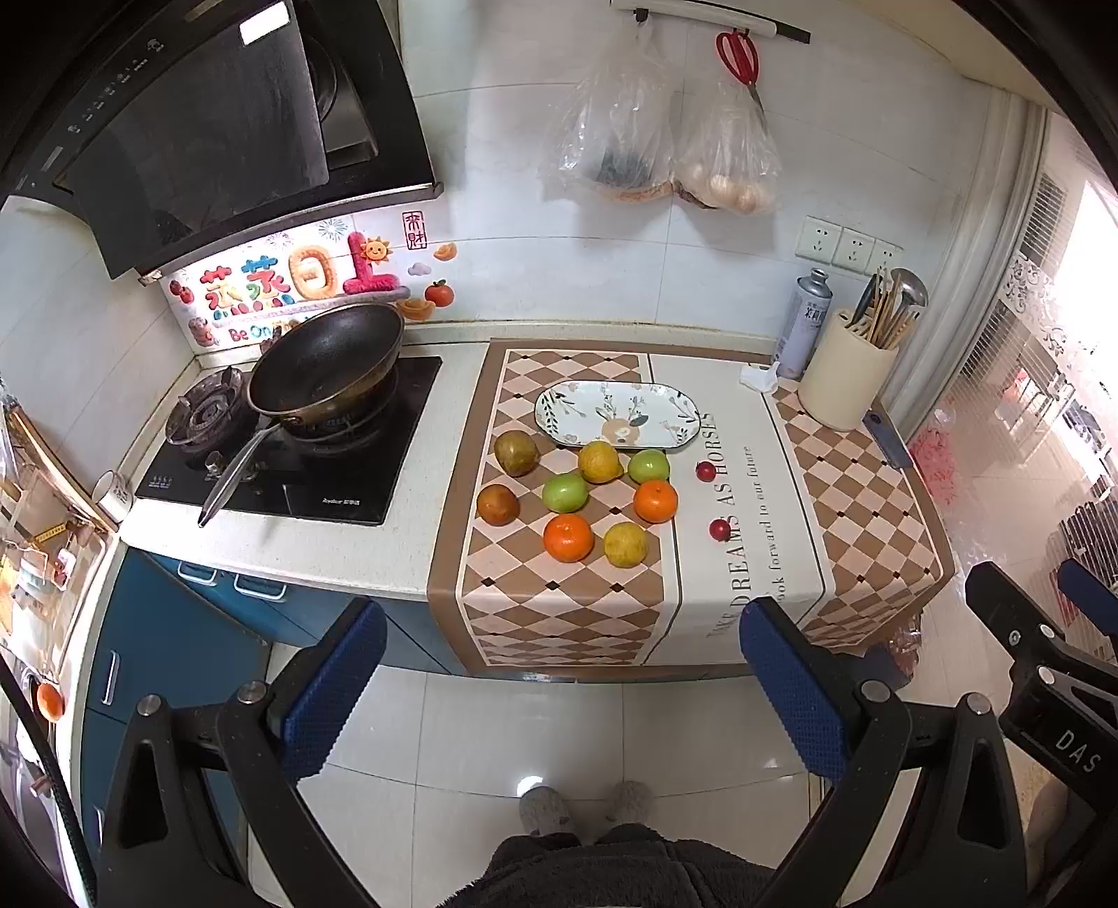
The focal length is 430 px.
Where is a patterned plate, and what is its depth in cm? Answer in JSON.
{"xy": [627, 414], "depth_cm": 72.8}
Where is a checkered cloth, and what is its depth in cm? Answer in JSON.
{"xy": [882, 556], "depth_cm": 54.9}
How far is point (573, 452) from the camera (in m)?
0.681
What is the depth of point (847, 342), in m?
0.604
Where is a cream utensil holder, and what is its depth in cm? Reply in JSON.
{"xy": [847, 370], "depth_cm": 63.0}
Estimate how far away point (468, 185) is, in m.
0.617
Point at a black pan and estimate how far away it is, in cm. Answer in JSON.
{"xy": [320, 370], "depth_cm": 72.2}
